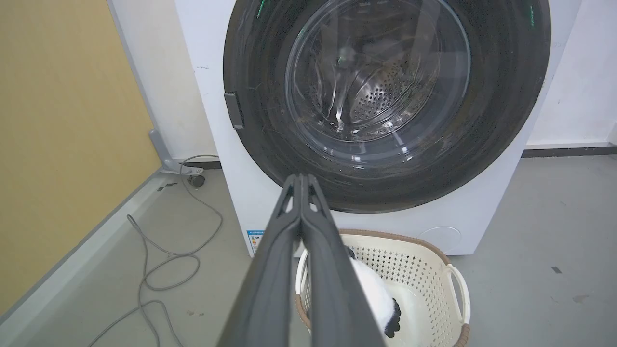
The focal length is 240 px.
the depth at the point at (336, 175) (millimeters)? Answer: I'd estimate 477 mm.
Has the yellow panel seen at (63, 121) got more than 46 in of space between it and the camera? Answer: no
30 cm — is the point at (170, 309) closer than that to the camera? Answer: no
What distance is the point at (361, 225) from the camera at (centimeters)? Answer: About 56.9 cm.
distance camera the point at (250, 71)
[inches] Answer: Approximately 14.6 in.
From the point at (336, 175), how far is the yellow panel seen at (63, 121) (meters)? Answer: That's roughly 0.810 m.
